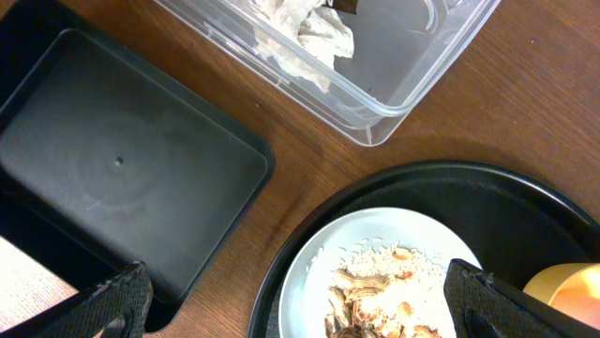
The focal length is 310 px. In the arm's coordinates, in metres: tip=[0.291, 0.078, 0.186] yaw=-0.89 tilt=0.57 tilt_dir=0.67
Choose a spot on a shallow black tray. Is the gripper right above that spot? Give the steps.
Shallow black tray: at (523, 228)
Going straight down, the gripper lands at: (298, 229)
Offset right in the image: about 0.217 m
Offset up in the image: about 0.003 m
Image right, in the arm's axes = (cos(yaw), sin(yaw)) = (cos(-0.89), sin(-0.89)) = (0.629, -0.777)
Image up, in the arm's axes = (-sin(yaw), cos(yaw)) = (0.777, 0.629)
Move = offset right * image right + offset up * image up = 0.217 * (0.629, -0.777) + 0.003 * (0.777, 0.629) = (0.139, -0.167) m
Goal = tip + move = (0.291, 0.078) + (0.139, -0.167) = (0.430, -0.089) m
Length of the move = sqrt(0.139^2 + (-0.167)^2) = 0.217 m
Lined up (within 0.02 m)? 0.217 >= 0.02, so no
